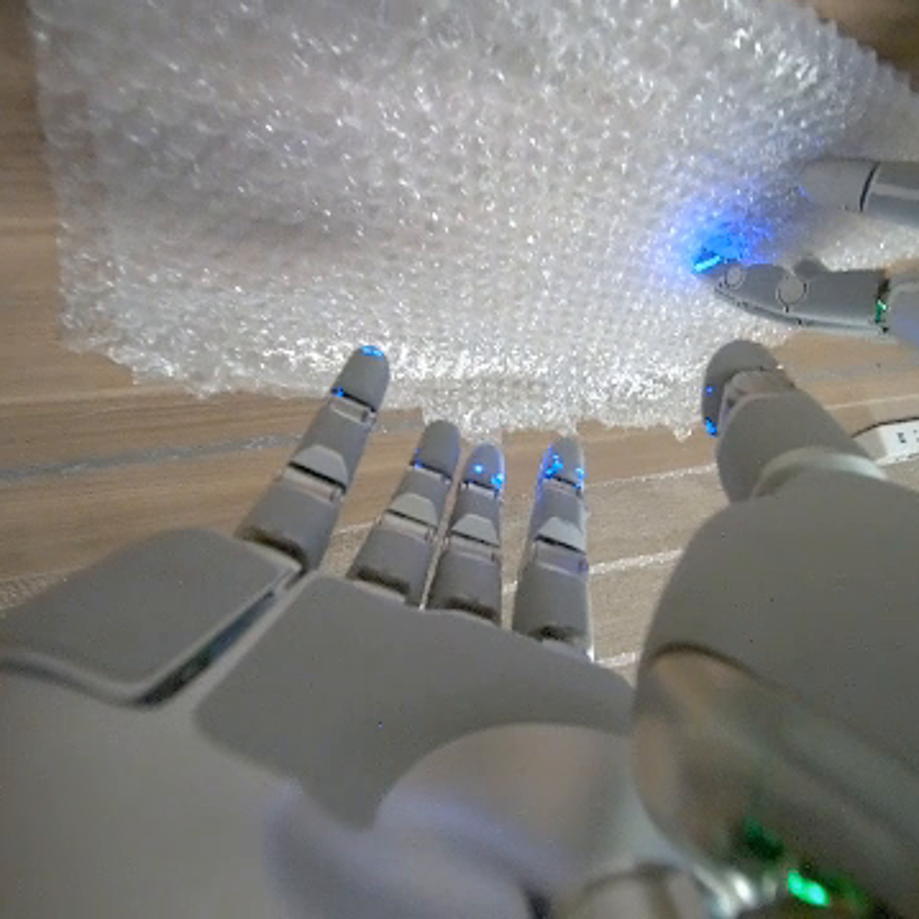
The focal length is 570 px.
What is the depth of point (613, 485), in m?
0.78
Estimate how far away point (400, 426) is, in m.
0.43
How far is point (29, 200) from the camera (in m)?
0.18
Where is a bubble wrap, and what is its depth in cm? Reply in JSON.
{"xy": [436, 177], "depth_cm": 21.0}
